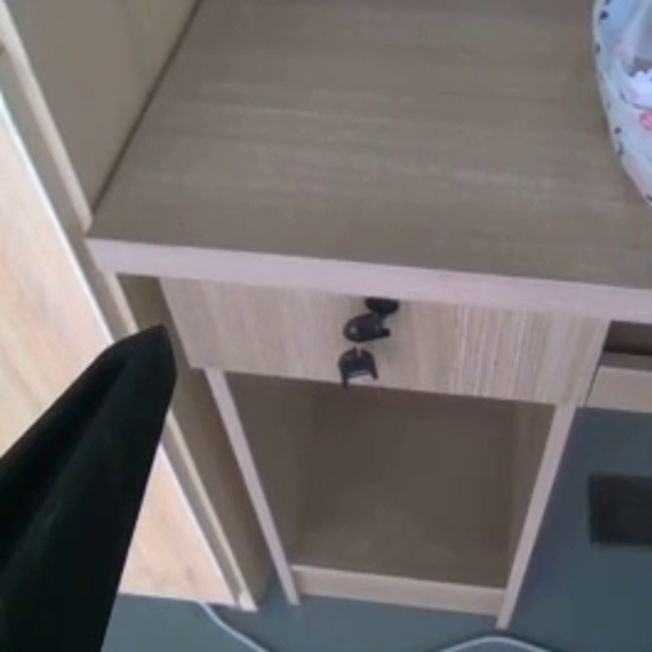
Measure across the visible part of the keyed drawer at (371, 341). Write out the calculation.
Actual size ≈ 28.2 cm
Opposite edges: (177, 324), (593, 362)
Size in the image = sqrt((593 - 177)^2 + (362 - 324)^2) = 418 px
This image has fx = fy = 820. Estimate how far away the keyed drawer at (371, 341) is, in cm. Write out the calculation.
Depth = focal length * actual size / size in the image = 820 * 28.2 / 418 = 55.3 cm
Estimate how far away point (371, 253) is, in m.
0.48
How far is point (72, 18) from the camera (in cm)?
45.2
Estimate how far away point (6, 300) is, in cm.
54.1
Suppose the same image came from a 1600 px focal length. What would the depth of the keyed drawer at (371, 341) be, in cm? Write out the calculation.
Depth = focal length * actual size / size in the image = 1600 * 28.2 / 418 = 107.9 cm
